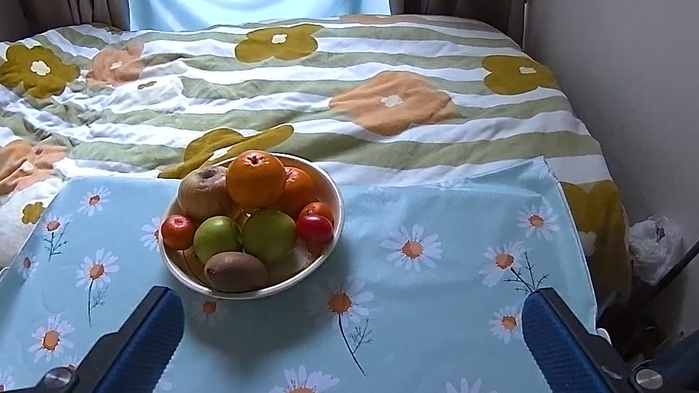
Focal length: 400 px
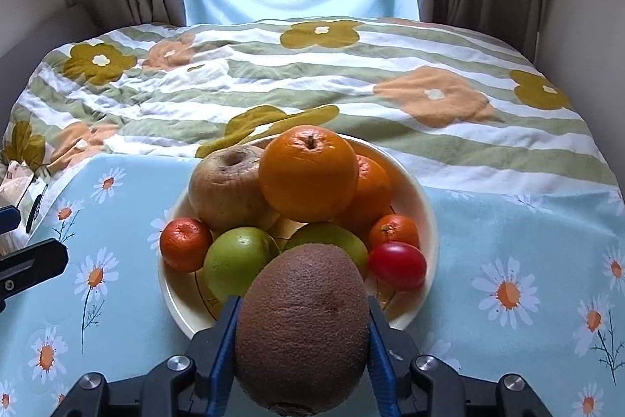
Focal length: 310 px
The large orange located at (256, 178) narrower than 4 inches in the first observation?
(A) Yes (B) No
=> A
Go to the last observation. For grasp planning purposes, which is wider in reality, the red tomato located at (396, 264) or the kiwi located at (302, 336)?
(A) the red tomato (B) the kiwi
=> B
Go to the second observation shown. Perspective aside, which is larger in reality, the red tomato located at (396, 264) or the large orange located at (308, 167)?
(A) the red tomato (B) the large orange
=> B
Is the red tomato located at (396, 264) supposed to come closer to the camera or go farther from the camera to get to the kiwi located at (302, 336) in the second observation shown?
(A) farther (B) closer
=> B
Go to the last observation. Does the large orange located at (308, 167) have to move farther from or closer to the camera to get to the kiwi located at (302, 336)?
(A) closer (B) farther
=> A
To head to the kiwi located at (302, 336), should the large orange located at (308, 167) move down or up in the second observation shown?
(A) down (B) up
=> A
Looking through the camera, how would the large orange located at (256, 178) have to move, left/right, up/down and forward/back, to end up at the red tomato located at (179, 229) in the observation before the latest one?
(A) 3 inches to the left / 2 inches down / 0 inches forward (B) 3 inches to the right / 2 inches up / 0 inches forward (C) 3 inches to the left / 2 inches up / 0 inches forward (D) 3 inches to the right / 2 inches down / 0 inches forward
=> A
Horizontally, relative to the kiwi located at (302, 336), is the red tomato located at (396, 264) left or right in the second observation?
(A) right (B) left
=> A
